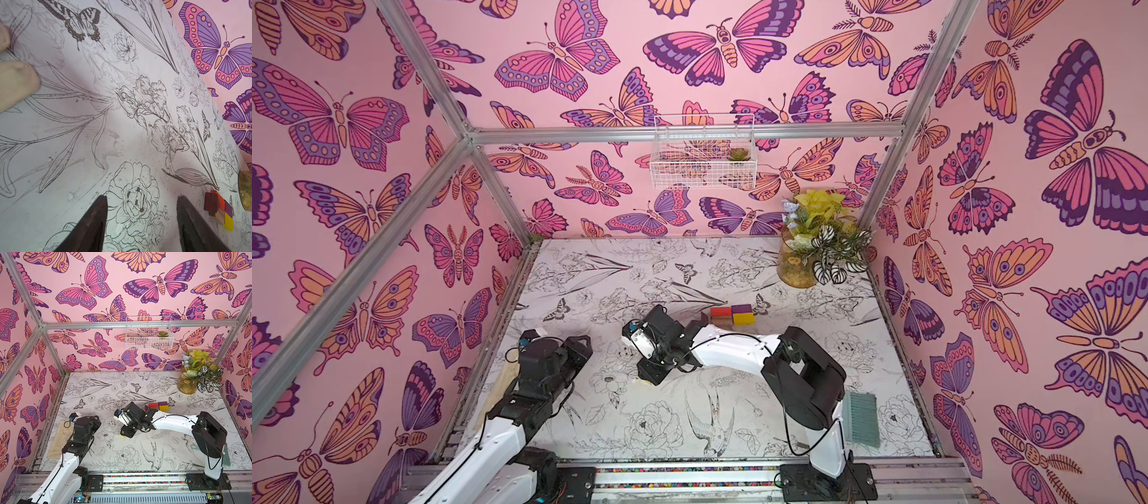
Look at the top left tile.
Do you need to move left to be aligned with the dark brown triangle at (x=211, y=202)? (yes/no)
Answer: No.
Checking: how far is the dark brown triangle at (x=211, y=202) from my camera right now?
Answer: It's 346 mm away.
